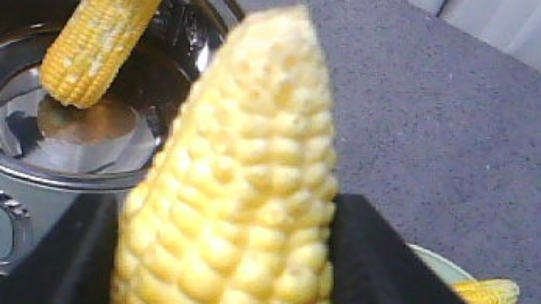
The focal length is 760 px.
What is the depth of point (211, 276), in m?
0.104
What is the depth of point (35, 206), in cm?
44.1
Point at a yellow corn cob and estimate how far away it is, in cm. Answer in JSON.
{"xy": [222, 270], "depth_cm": 10.4}
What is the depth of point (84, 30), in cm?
54.2
